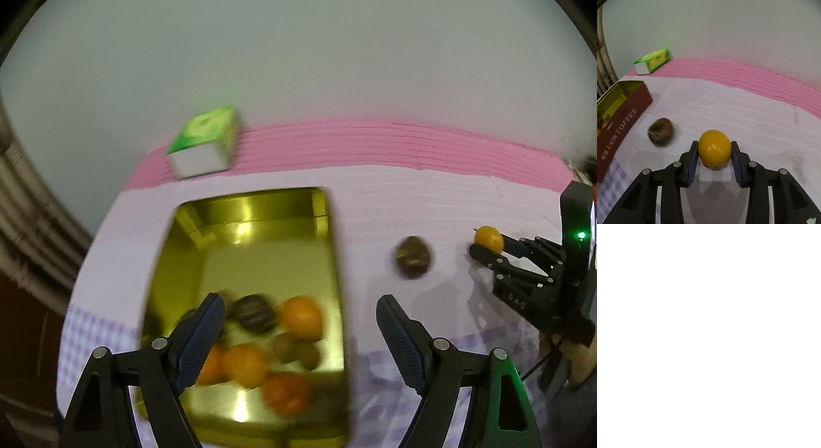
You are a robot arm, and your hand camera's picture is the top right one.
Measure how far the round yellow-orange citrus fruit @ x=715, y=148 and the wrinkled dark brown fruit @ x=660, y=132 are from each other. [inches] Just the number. 3.2
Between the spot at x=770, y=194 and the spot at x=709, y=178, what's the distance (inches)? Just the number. 3.0
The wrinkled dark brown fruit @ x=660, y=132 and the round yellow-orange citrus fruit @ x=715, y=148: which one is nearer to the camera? round yellow-orange citrus fruit
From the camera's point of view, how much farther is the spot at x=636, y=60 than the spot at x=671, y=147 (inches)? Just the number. 14.1
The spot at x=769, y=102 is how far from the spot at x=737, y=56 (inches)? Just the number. 7.8
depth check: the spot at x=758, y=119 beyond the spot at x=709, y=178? yes
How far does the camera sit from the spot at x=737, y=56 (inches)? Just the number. 11.8
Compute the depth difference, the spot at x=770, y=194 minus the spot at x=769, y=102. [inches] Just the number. -4.2
